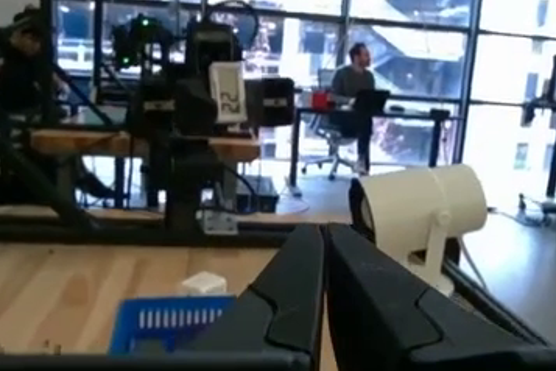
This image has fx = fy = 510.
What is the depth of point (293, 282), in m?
0.077
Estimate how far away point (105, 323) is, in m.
0.526
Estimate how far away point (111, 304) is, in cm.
56.6
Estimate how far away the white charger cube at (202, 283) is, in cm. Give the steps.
Real size: about 5.1 cm
Opposite edges: (181, 283), (226, 283)
Size in the image = 226 - 181 = 45 px
Depth = focal length * real size / size in the image = 510 * 5.1 / 45 = 57.8 cm
